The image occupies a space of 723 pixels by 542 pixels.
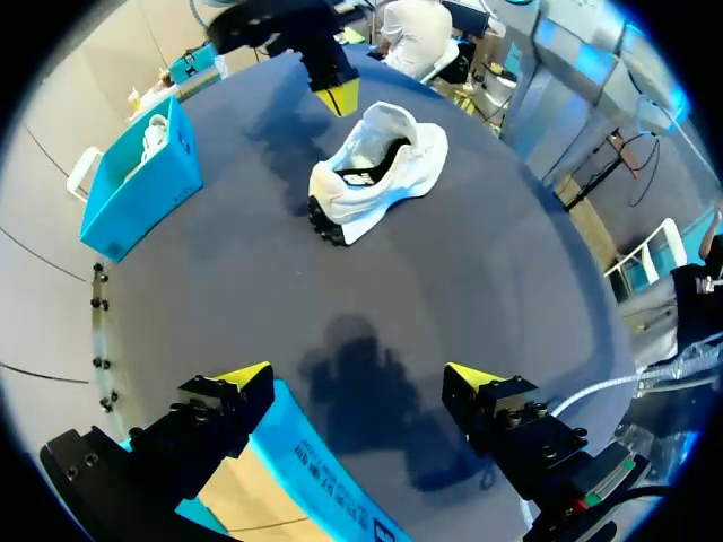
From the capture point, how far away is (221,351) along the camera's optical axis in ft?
0.985

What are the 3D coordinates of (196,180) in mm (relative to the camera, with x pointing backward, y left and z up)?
(-375, 333, 197)

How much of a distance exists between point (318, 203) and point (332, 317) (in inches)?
5.91

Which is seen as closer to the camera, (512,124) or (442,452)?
(442,452)

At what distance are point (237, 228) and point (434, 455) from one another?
467 mm

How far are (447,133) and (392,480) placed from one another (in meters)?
0.646

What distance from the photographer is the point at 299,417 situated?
256 mm

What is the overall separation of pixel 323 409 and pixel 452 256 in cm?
28.5

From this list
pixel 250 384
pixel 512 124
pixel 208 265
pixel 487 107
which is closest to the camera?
pixel 250 384

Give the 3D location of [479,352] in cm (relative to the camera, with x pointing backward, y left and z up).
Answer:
(-29.8, -17.1, -10.9)

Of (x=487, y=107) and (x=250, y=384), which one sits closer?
(x=250, y=384)

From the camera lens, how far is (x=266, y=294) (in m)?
0.327

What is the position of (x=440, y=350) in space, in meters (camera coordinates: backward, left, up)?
(-0.301, -0.109, -0.101)

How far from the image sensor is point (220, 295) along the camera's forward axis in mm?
327

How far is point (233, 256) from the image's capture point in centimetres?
34.7

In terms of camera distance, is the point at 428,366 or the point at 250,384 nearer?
the point at 250,384

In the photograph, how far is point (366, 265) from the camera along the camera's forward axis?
1.113ft

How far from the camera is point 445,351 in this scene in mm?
300

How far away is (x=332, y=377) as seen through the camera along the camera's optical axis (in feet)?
0.957

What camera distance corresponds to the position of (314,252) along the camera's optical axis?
0.347 metres

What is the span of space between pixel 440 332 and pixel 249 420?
283 millimetres

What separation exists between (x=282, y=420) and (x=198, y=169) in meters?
0.513

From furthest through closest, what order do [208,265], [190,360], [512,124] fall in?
[512,124] → [208,265] → [190,360]
